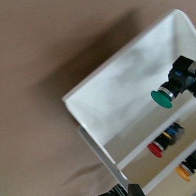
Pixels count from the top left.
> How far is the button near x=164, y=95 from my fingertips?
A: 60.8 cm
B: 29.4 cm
B
